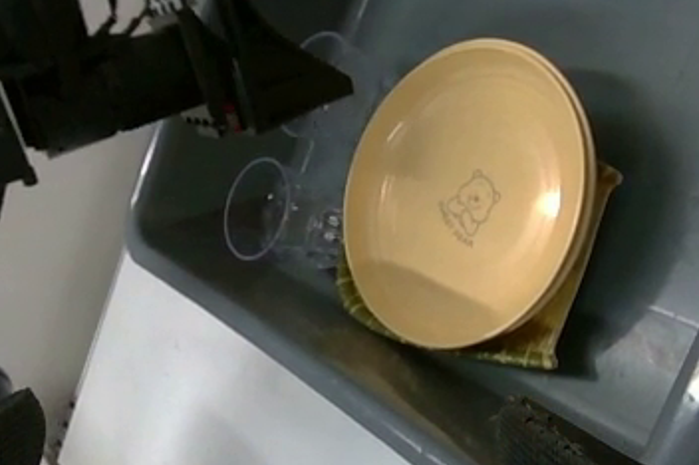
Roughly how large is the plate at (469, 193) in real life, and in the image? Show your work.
Physical span ≈ 19.6 cm
Opposite edges: (470, 42), (470, 344)
Span in the image = 344 − 42 = 302 px
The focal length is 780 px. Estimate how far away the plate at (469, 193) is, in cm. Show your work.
Depth = focal length × physical span / span in the image = 780 × 19.6 / 302 = 50.6 cm
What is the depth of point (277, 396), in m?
0.71
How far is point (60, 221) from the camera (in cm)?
98.1
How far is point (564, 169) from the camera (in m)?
0.45
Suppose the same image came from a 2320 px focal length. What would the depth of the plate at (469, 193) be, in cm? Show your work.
Depth = focal length × physical span / span in the image = 2320 × 19.6 / 302 = 150.6 cm
